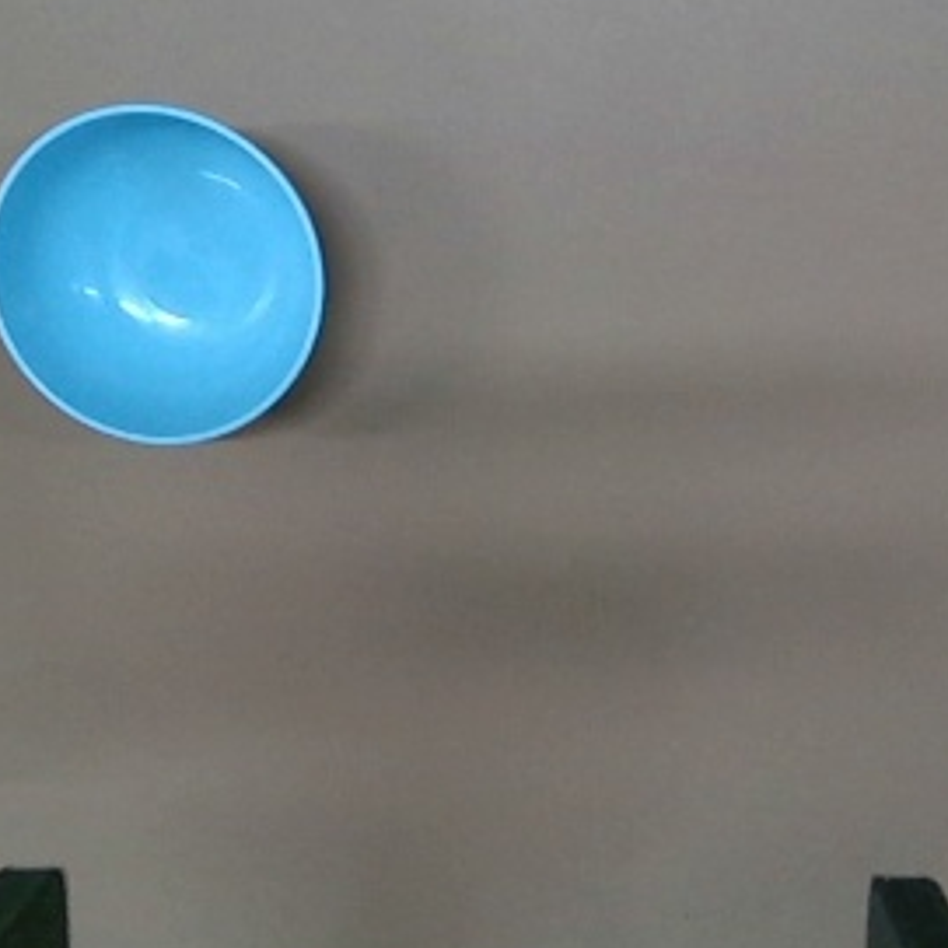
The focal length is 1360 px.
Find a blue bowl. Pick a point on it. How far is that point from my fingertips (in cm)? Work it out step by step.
Where the fingertips would meet: pixel (475, 905), depth ≈ 16.4 cm
Blue bowl: pixel (148, 246), depth ≈ 56.5 cm
Forward = object depth − fingertip depth = 56.5 − 16.4 = 40.1 cm
Right of the fingertips ≈ -16.1 cm
Down from the fingertips ≈ -12.3 cm
Distance = √(forward² + right² + down²) = √(40.1² + (-16.1)² + (-12.3)²) = 44.9 cm
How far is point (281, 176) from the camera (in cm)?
52.2
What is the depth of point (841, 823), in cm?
64.0
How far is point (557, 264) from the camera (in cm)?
58.0
